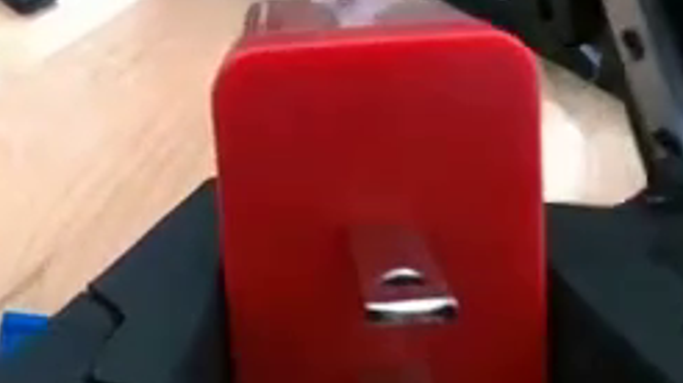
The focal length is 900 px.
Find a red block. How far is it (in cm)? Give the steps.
Position in the image: (376, 95)
Opposite edges: (227, 273), (543, 258)
Size in pixels = sqrt((543 - 227)^2 + (273 - 258)^2) = 316 px
Physical size ≈ 2.7 cm
Distance = focal length * physical size / size in pixels = 900 * 2.7 / 316 = 7.7 cm
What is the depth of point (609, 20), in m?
0.17
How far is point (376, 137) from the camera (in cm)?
7.7
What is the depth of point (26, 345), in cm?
6.5
